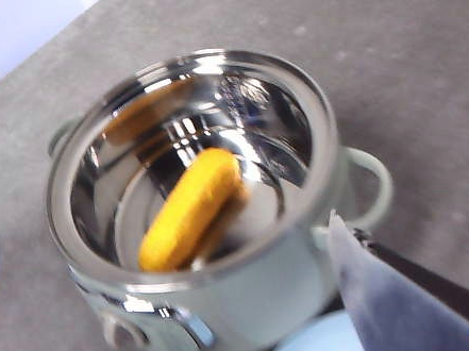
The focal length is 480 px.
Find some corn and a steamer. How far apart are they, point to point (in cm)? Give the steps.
Corn: pixel (190, 207), depth ≈ 40.1 cm
Steamer: pixel (246, 305), depth ≈ 31.9 cm
Difference across the image ≈ 6.3 cm
Depth difference = 40.1 - 31.9 = 8.2 cm
Straight-line distance = sqrt(difference across the image^2 + depth difference^2) = sqrt(6.3^2 + 8.2^2) = 10.3 cm
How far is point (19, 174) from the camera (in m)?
0.645
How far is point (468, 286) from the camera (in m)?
0.363
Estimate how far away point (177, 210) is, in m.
0.401
